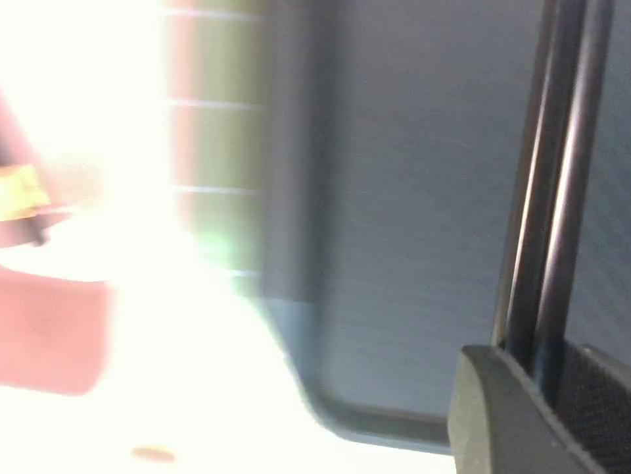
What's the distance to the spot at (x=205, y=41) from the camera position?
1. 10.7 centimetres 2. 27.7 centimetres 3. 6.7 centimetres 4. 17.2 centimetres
2
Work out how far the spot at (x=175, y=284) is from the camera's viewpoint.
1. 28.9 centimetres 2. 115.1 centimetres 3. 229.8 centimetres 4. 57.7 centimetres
1
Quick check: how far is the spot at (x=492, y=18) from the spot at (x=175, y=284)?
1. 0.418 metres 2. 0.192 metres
2
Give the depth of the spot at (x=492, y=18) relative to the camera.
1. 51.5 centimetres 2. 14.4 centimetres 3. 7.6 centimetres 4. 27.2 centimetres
4
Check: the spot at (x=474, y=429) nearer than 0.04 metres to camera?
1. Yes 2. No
2
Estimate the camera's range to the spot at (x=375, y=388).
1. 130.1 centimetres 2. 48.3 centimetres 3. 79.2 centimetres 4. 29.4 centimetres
4
